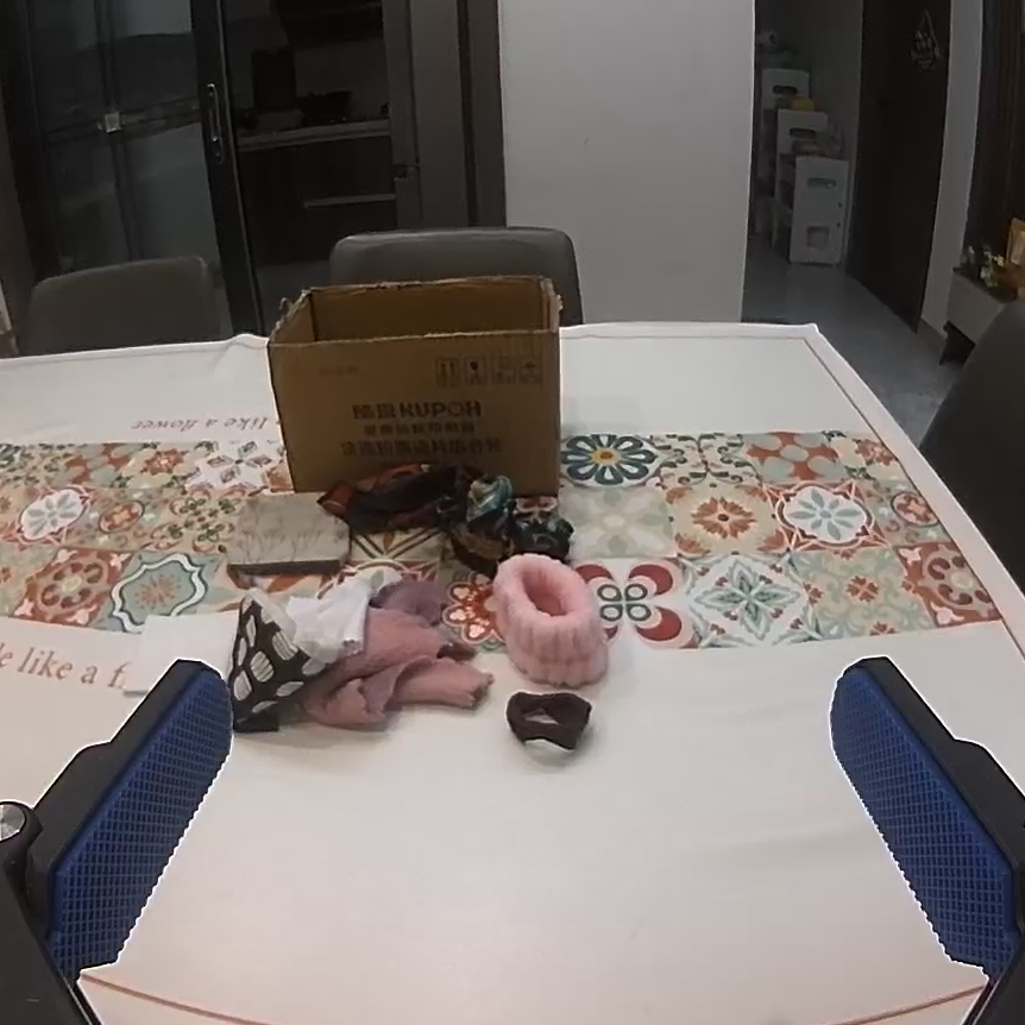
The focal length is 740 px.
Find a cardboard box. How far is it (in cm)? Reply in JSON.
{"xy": [390, 375], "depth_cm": 55.5}
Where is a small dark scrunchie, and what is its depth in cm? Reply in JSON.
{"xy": [542, 718], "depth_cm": 41.5}
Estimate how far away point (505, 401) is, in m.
0.57
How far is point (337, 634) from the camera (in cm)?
44.5
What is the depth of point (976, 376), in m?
0.74
